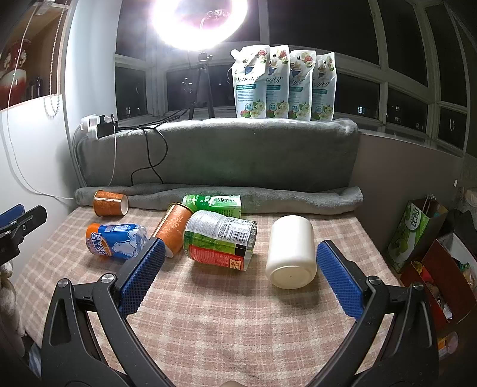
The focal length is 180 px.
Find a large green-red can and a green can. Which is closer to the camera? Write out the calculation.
Large green-red can: pixel (220, 240), depth ≈ 24.0 cm
Green can: pixel (213, 203), depth ≈ 35.0 cm
Compare the depths: 24.0 < 35.0
Closer to the camera: large green-red can
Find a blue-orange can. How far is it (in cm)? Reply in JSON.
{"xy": [116, 240], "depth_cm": 24.9}
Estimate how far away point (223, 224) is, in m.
0.254
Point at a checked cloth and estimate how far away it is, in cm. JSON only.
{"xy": [227, 321], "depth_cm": 18.8}
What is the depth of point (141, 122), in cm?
91.4
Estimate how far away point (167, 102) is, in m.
1.086
